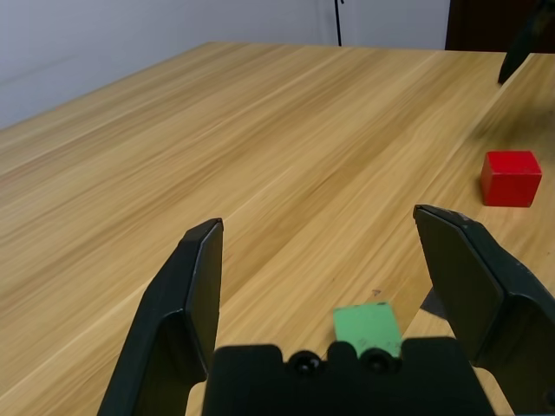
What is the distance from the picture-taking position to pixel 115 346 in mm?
270

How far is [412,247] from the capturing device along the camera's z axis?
0.295 meters
